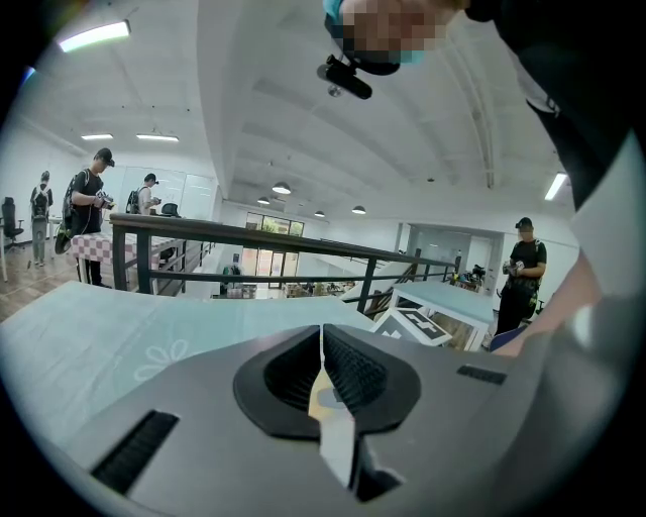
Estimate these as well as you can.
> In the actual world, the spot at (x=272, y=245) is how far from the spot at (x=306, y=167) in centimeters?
~510 cm
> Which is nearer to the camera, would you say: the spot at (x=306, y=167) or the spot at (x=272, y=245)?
the spot at (x=272, y=245)
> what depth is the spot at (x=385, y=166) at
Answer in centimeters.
~423 cm
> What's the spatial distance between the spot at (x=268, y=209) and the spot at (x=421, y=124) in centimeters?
~591 cm
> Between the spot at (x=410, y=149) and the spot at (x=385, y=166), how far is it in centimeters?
~109 cm
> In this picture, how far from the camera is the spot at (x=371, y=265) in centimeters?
~119 cm
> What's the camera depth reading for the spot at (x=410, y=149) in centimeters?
~319 cm
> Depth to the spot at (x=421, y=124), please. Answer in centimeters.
~225 cm
